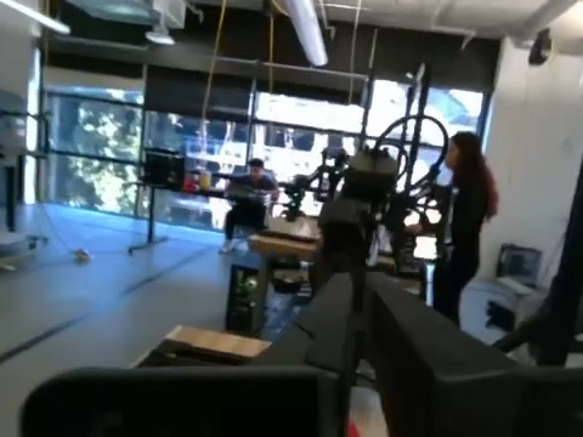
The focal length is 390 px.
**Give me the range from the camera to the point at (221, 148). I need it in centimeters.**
514.8 centimeters

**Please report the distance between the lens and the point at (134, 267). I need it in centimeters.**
403.9 centimeters

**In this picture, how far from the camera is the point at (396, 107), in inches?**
194.3 inches

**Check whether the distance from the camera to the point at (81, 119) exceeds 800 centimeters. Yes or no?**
no

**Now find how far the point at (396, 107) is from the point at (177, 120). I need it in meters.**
2.804 meters

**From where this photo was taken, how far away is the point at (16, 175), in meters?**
4.282 meters

